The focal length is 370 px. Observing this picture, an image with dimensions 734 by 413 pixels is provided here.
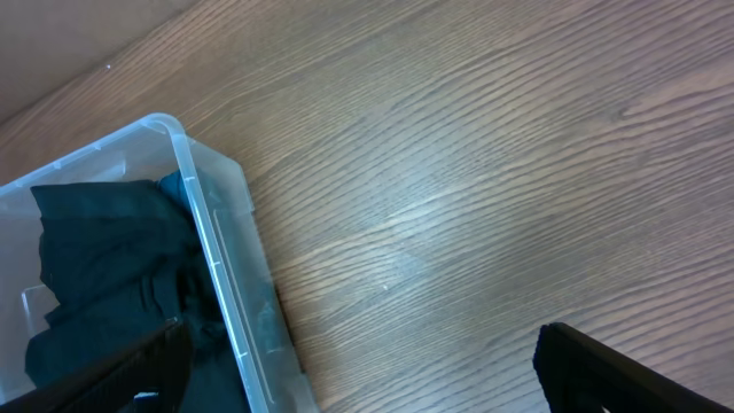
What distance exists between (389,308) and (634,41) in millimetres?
384

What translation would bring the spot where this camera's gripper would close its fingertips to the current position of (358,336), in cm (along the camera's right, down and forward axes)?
(-0.6, 11.6, 33.2)

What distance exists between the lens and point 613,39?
0.388m

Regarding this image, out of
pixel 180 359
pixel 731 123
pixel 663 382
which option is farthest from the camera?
pixel 731 123

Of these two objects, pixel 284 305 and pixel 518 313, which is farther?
pixel 284 305

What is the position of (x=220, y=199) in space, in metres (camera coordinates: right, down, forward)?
(-0.149, -0.006, 0.387)

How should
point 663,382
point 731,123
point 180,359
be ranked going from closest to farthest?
1. point 663,382
2. point 180,359
3. point 731,123

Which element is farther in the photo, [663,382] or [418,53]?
[418,53]

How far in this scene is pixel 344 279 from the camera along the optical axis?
1.426 ft

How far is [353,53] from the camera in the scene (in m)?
0.450

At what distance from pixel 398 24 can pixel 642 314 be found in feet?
1.334

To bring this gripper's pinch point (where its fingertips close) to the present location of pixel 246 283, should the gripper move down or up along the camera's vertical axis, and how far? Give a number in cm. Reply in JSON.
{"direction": "down", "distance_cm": 4.6}

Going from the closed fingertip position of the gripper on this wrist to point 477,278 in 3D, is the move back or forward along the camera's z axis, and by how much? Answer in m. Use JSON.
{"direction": "forward", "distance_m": 0.308}

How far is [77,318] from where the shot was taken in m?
0.378

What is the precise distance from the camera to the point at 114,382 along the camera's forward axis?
2.62 inches

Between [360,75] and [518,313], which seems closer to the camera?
[518,313]

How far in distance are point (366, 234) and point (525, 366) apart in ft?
0.717

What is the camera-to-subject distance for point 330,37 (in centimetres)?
45.8

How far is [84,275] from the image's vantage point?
0.374 meters

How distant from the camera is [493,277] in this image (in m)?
0.399

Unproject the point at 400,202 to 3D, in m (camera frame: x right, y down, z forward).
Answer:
(0.042, -0.003, 0.426)

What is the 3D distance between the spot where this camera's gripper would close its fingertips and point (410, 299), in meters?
0.334

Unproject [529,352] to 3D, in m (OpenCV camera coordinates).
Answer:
(0.173, 0.155, 0.386)

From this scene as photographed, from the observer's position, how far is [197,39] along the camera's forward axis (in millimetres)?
500

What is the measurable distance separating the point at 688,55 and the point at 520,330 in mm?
327

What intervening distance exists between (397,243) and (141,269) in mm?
268

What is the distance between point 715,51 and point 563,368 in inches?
17.98
